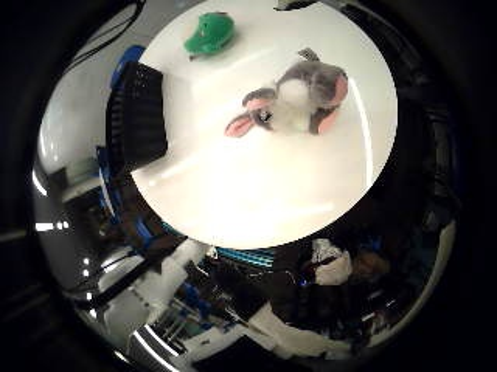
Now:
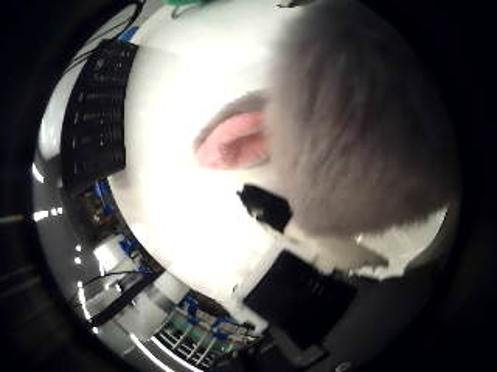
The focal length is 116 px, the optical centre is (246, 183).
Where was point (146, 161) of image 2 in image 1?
[191, 142]
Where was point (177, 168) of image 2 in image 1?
[214, 140]
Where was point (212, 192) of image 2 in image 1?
[230, 147]
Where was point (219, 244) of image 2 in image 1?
[234, 173]
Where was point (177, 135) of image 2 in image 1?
[214, 127]
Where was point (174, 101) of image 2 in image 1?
[211, 113]
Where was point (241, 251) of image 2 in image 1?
[244, 173]
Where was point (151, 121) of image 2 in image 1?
[196, 122]
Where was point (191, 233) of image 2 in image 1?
[219, 173]
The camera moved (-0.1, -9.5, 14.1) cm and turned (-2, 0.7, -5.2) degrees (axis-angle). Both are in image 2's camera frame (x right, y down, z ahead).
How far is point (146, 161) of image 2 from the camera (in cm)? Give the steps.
In image 1: (191, 142)
Lens distortion: too large to triangulate
Depth by eye ≈ 12.0 cm
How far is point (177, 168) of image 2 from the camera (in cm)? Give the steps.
In image 1: (214, 140)
Lens distortion: too large to triangulate
Depth by eye ≈ 10.0 cm
